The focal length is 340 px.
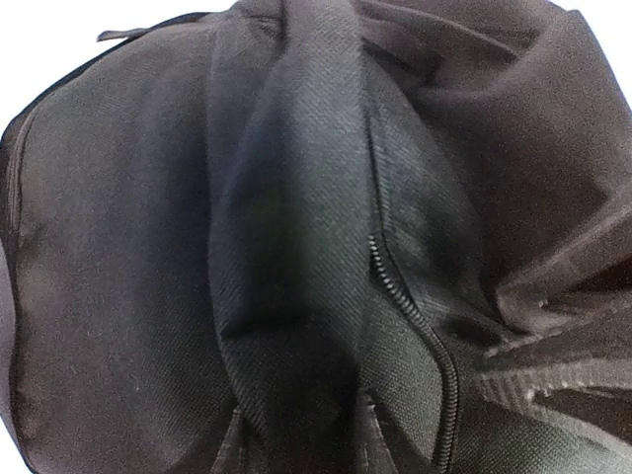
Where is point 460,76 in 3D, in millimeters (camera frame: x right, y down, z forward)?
(62, -62, 116)

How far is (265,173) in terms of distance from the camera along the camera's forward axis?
92mm

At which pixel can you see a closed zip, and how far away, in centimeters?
(405, 295), 8.8 centimeters

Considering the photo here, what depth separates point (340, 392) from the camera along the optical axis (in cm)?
8.5

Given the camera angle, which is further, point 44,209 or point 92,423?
point 44,209

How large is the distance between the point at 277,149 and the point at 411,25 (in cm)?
9.1

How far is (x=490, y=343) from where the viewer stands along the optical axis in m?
0.085

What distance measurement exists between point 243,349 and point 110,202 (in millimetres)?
97

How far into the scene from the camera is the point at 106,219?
0.436 feet

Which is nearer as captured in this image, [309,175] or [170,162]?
[309,175]

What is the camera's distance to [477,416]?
7.5 centimetres

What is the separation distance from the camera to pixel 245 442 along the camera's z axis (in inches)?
2.86

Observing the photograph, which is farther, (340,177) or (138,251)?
(138,251)

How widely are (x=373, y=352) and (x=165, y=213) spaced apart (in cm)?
8.9

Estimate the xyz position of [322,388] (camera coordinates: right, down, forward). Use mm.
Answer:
(4, 43, 84)

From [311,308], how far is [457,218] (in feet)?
0.177

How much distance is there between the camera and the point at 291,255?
3.51 inches

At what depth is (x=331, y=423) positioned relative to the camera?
0.271ft
